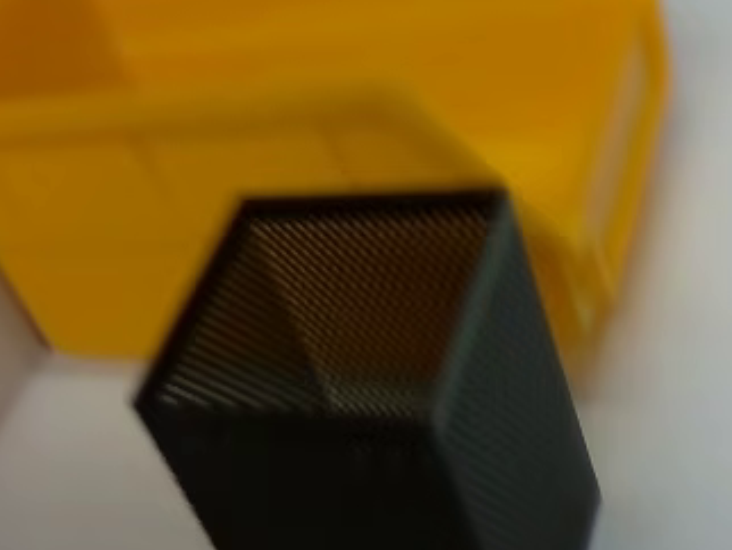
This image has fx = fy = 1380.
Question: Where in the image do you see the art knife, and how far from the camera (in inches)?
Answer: The camera can't see the art knife from here.

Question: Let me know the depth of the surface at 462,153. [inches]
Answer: 14.3 inches

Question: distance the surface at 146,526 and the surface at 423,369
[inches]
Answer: 4.8 inches

